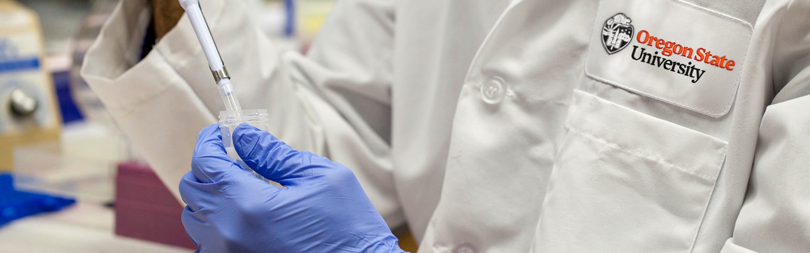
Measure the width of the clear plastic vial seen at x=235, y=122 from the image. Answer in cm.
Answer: 3.1cm.
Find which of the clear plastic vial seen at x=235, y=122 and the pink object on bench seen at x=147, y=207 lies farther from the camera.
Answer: The pink object on bench.
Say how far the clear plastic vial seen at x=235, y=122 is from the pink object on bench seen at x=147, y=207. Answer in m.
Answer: 0.270m.
